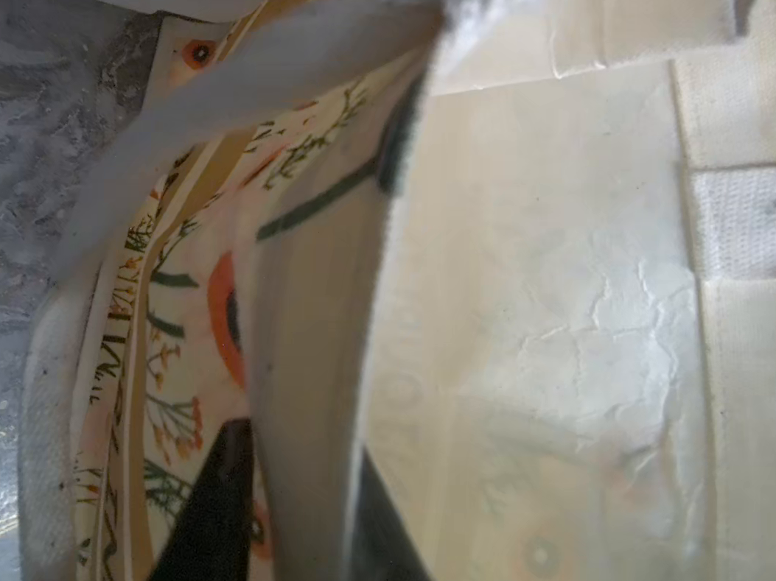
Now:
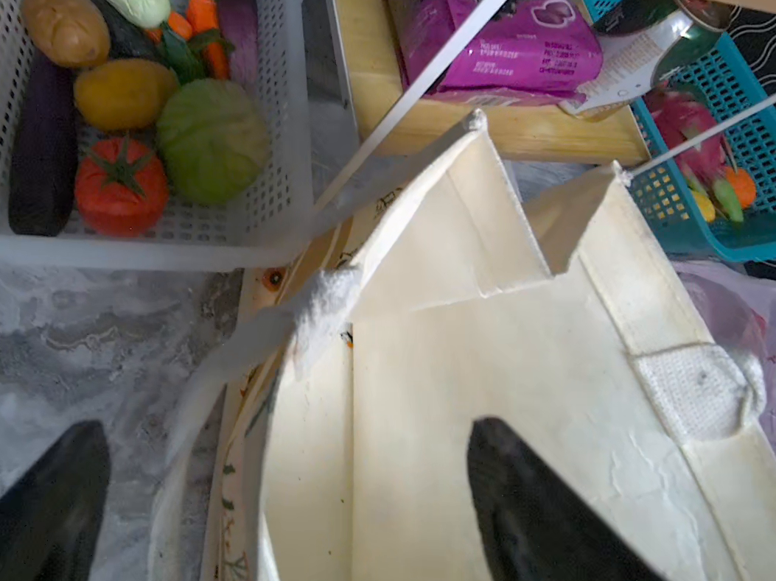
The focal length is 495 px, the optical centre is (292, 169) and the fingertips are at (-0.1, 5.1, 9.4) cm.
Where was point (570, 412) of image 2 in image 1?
[567, 231]
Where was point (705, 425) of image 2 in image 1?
[749, 261]
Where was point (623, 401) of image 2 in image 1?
[650, 224]
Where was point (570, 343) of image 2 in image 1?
[603, 149]
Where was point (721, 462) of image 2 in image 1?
[747, 304]
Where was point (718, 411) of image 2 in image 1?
out of view
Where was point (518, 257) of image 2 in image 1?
[672, 6]
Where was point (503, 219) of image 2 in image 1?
out of view
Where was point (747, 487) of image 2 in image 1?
[767, 335]
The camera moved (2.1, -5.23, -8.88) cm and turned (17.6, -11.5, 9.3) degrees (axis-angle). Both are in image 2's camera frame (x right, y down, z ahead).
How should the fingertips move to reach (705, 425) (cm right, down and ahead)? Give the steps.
In image 1: (749, 261)
Lens distortion: small
Corrected for the turn = (749, 261) rotated by (-17.6, 11.5, -9.3) degrees = (1076, 365)
Shift in x = 1076 - 705 = 371 px
Pixels from centre = 1076 - 292 = 784 px
Depth = (focal length · move right - pixels from centre · move ahead) / shift = (495 · 2.1 - 784 · (-8.88)) / 371 = (1039.5 - (-6961.92)) / 371 = 8001.42 / 371 = 21.6 cm
Right of the camera ≈ 18.1 cm
Down from the camera ≈ 10.5 cm
Offset = (right, down, depth) - fingertips = (18.1, 10.5, 21.6) - (-0.1, 5.1, 9.4) = (18.2, 5.4, 12.2) cm
If I closed now, would that point be between the fingertips? no
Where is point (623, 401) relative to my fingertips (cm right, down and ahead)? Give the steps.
In image 1: (650, 224)
Lens distortion: small
Corrected for the turn = (650, 224) rotated by (-17.6, 11.5, -9.3) degrees = (888, 329)
Shift in x = 888 - 623 = 265 px
Pixels from centre = 888 - 292 = 596 px
Depth = (focal length · move right - pixels from centre · move ahead) / shift = (495 · 2.1 - 596 · (-8.88)) / 265 = (1039.5 - (-5292.48)) / 265 = 6331.98 / 265 = 23.9 cm
Right of the camera ≈ 16.1 cm
Down from the camera ≈ 10.5 cm
Offset = (right, down, depth) - fingertips = (16.1, 10.5, 23.9) - (-0.1, 5.1, 9.4) = (16.2, 5.4, 14.5) cm
If I closed now, would that point be between the fingertips? no
